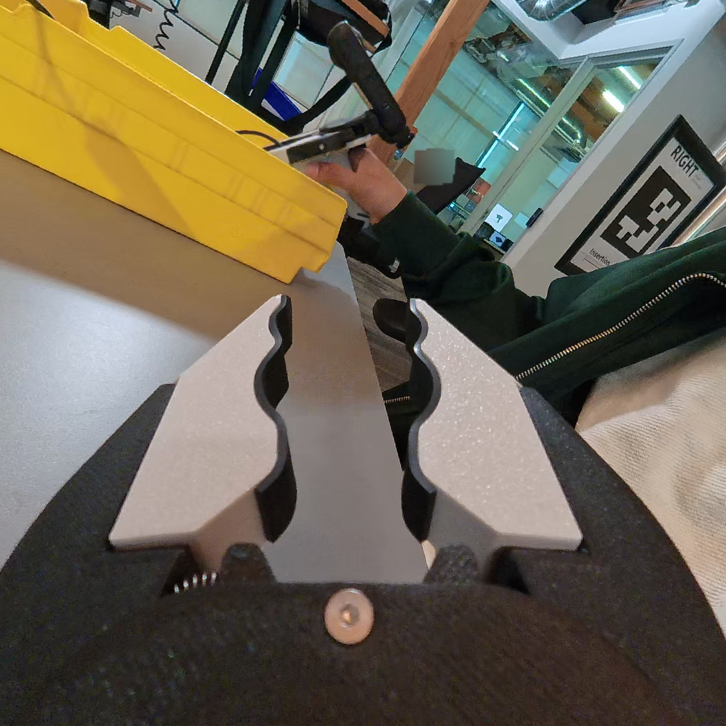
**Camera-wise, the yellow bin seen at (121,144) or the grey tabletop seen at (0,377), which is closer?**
The grey tabletop sits closer.

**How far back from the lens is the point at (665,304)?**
Depth: 307 millimeters.

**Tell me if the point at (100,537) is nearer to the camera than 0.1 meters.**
yes

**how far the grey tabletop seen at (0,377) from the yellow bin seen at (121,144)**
Best guess: 223 millimeters.

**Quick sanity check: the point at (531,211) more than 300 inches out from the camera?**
no

